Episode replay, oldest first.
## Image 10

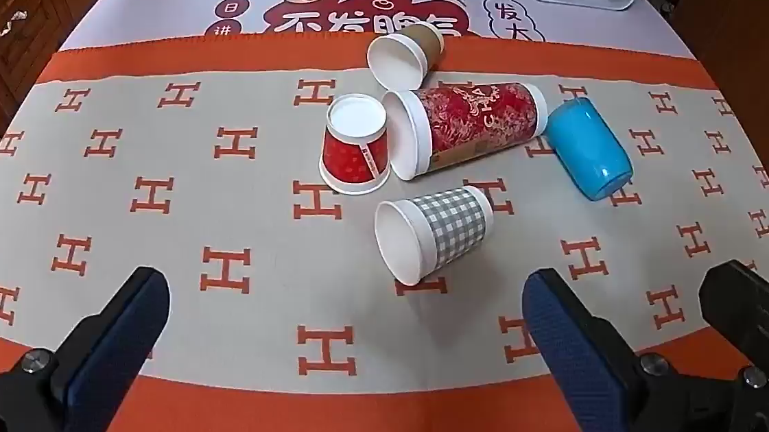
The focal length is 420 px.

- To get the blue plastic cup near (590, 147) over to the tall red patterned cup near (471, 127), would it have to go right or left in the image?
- left
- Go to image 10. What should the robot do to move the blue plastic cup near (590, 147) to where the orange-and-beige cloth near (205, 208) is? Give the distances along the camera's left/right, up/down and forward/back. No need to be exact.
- 390 millimetres to the left / 60 millimetres down / 15 millimetres forward
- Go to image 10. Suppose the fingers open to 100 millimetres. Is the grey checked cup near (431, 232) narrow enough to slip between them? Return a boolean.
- true
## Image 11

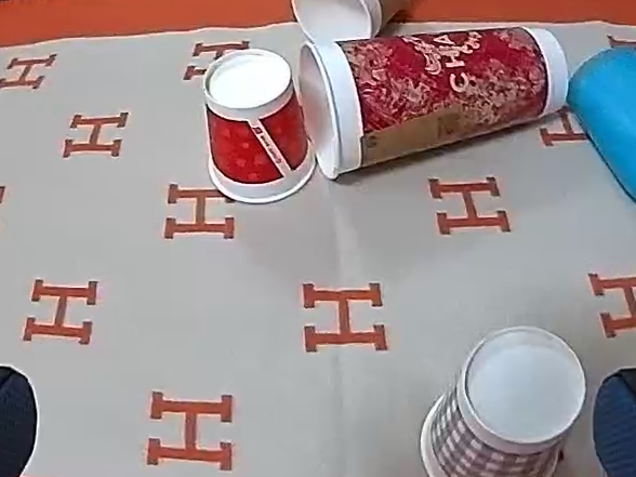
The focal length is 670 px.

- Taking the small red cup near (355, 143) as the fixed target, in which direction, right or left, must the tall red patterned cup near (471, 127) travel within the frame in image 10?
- left
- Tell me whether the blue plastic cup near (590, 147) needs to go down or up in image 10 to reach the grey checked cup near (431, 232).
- down
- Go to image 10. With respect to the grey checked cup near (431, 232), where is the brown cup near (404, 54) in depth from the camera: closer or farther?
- farther
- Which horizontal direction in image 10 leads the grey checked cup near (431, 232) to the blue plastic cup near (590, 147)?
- right
